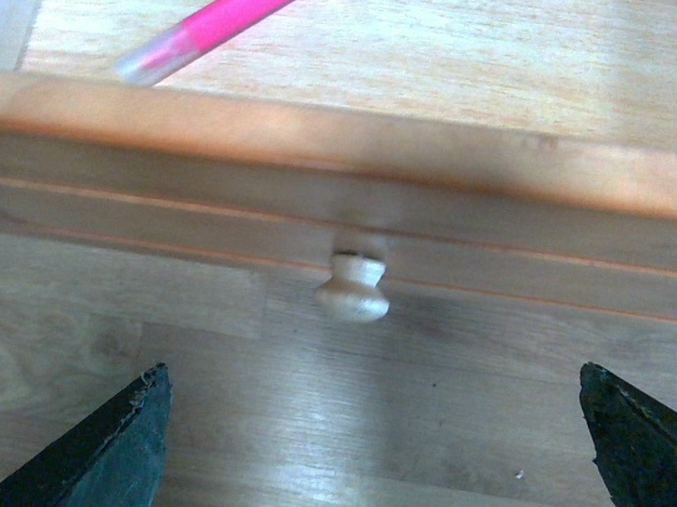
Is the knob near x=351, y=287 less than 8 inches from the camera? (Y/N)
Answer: Y
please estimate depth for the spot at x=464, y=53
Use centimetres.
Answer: 22.4 centimetres
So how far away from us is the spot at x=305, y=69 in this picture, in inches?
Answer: 8.9 inches
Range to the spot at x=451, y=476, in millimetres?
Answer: 457 millimetres
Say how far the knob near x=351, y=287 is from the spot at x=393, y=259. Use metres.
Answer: 0.017 metres
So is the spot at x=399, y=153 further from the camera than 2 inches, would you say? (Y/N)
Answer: Y
